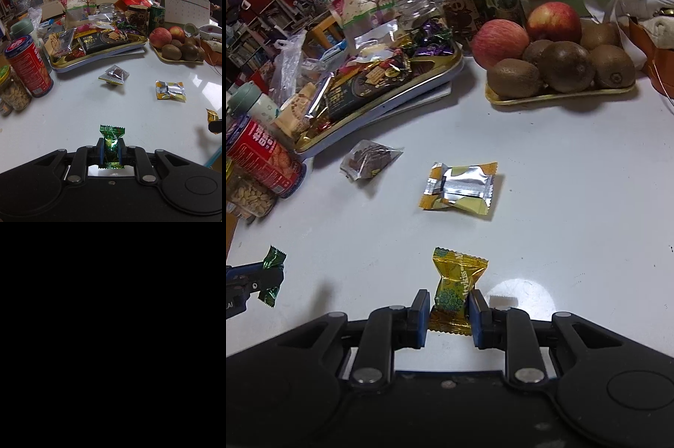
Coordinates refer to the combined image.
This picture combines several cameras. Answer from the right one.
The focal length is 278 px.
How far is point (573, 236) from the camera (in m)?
0.212
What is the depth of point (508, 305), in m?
0.209
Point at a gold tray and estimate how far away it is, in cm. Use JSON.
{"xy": [384, 108], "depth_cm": 35.4}
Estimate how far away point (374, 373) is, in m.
0.056
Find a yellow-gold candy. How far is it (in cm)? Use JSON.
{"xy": [457, 282], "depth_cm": 14.5}
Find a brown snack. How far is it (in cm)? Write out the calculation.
Pixel: (369, 160)
Edges: (345, 176), (384, 145)
Size in pixels = √((384 − 345)² + (176 − 145)²) = 50 px
Actual size ≈ 6.2 cm
Distance = focal length × actual size ÷ size in pixels = 278 × 6.2 ÷ 50 = 34.5 cm
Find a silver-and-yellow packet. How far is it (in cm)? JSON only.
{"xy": [460, 187], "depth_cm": 26.0}
